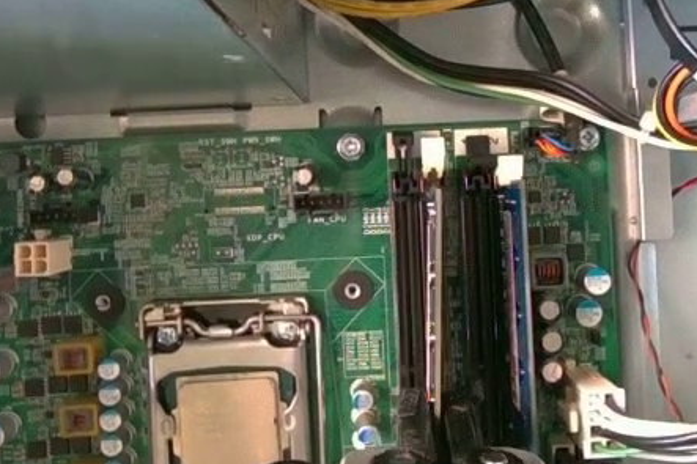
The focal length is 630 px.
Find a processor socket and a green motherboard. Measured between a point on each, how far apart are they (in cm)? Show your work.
Processor socket: pixel (227, 425), depth ≈ 18.2 cm
Green motherboard: pixel (244, 213), depth ≈ 19.0 cm
Difference across the image ≈ 6.2 cm
Depth difference = 19.0 - 18.2 = 0.8 cm
Total distance = sqrt(difference across the image^2 + depth difference^2) = sqrt(6.2^2 + 0.8^2) = 6.3 cm
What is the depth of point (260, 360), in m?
0.183
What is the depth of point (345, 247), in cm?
19.0
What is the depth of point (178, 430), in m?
0.183
